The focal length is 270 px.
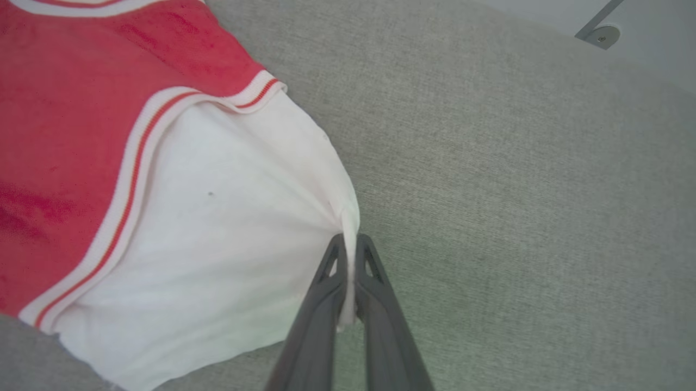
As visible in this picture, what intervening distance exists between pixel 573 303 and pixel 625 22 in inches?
17.73

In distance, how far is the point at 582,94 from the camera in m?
0.183

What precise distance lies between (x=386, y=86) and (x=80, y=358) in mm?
192

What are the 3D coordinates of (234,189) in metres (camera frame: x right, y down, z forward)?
(-0.050, -0.002, 0.117)

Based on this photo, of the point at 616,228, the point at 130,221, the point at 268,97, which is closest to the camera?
the point at 130,221

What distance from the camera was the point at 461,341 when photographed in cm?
12.7

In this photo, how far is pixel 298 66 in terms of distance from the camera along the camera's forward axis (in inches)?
6.01

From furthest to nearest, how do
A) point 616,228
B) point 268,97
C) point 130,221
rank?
point 616,228
point 268,97
point 130,221

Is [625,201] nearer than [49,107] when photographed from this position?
No

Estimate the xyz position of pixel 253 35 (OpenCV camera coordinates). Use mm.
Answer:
(-56, -93, 156)

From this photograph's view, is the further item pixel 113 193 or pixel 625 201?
pixel 625 201

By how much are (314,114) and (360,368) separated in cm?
12.6

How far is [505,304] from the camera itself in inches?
5.27

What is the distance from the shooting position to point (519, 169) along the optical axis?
15.5cm

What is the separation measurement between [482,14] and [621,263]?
18.8 centimetres

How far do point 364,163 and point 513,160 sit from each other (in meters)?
0.089

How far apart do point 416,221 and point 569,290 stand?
3.63 inches

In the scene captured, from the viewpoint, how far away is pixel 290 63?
0.153 m

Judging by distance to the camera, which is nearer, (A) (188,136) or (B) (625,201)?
(A) (188,136)

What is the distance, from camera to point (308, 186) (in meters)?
0.120

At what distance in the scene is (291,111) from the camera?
132 mm

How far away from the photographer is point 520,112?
0.167 m

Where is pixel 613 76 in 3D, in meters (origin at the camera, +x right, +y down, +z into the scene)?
(0.203, -0.090, 0.197)
